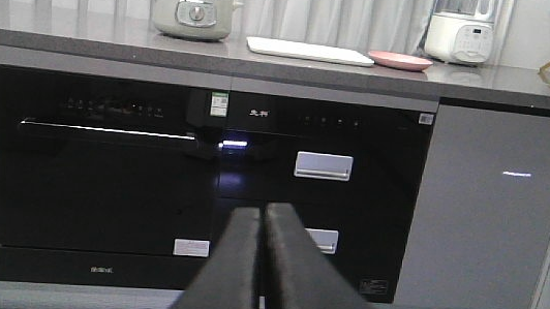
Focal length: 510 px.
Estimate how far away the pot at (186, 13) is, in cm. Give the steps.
True size ~ 23.9 cm
Endpoints: (152, 9), (230, 20)
Size in the image = sqrt((230 - 152)**2 + (20 - 9)**2) = 79 px
Depth = focal length * true size / size in the image = 510 * 23.9 / 79 = 154.3 cm
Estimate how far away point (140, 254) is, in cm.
146.6
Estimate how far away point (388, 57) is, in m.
1.65
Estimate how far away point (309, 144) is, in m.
1.44
